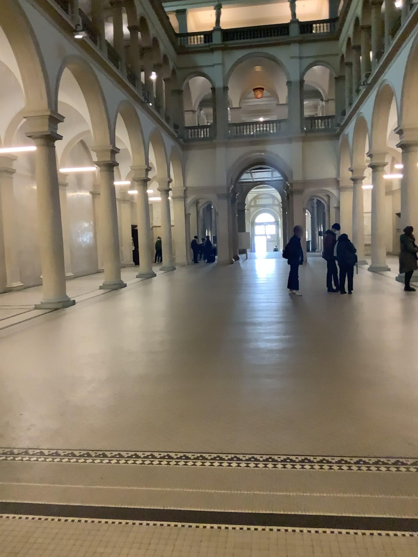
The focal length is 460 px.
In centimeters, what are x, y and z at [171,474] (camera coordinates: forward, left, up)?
(308, 24, -135)

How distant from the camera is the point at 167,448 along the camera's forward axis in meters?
3.47

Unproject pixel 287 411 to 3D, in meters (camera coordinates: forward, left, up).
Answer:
(4.07, -0.70, -1.23)

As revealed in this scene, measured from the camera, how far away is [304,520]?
2533 millimetres

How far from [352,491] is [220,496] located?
80cm

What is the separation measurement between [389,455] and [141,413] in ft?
6.85

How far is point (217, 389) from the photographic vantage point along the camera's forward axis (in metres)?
4.68

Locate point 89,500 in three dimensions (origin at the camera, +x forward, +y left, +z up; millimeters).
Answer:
(2818, 726, -1394)

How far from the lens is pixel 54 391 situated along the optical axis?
185 inches

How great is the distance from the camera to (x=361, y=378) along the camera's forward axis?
4.78 m

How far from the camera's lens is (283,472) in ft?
9.95

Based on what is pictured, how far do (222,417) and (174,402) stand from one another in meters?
0.59

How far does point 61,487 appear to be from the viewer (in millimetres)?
2963

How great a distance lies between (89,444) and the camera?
356 cm

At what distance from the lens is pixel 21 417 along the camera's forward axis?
13.5 feet
